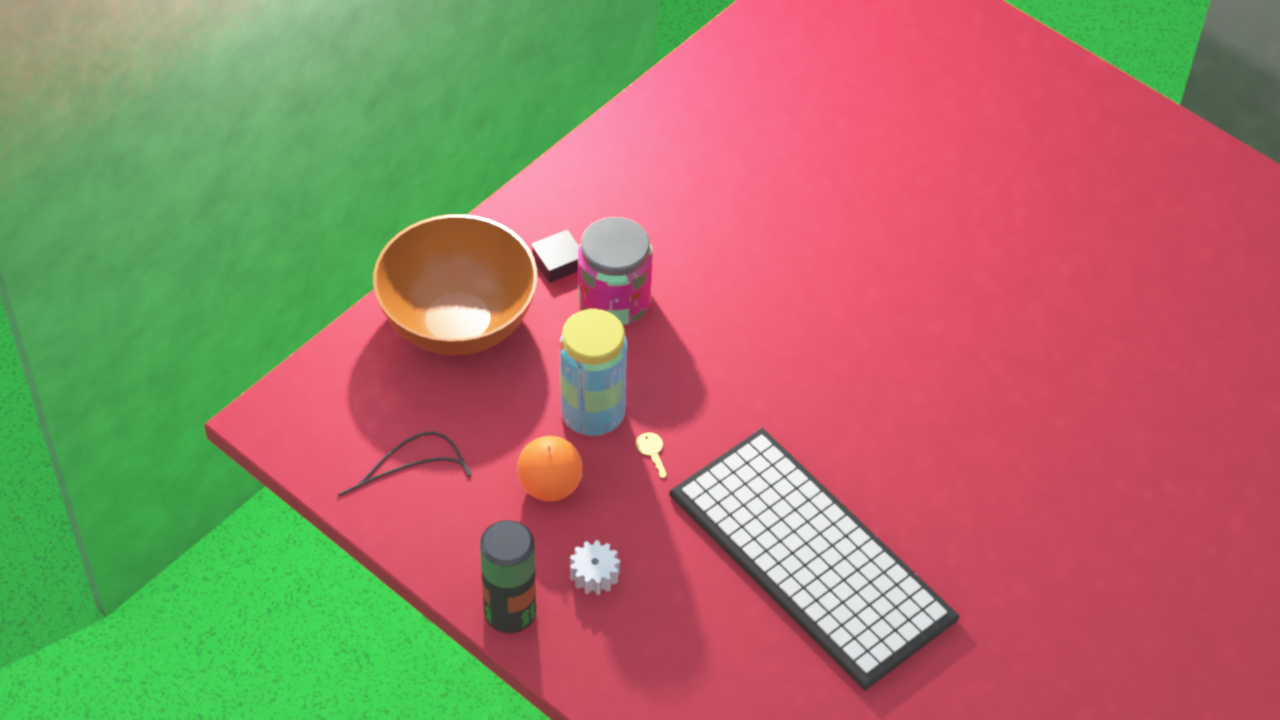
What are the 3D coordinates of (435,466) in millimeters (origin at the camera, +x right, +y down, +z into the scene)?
(-216, 113, 2513)

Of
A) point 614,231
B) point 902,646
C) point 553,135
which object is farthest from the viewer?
point 553,135

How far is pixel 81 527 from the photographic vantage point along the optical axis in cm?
308.6

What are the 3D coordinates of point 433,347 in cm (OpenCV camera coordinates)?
(-22.1, -1.3, 254.0)

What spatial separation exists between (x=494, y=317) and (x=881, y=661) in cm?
59.4

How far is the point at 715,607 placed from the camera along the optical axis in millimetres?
2415

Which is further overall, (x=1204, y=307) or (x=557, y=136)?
(x=557, y=136)

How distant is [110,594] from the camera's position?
3.234 metres

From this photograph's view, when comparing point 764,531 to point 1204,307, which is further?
point 1204,307

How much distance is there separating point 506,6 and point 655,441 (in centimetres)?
87.4

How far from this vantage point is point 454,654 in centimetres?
323.6

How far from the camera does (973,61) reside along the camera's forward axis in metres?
2.893

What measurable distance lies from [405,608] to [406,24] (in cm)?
81.2

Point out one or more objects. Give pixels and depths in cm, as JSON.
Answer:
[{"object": "bowl", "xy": [455, 283], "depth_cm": 265.6}, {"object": "can", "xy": [508, 576], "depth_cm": 230.2}]

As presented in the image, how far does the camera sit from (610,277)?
8.419 feet

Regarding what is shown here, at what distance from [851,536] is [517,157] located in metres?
1.157

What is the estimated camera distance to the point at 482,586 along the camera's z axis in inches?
92.75

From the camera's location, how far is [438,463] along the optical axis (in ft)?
8.254
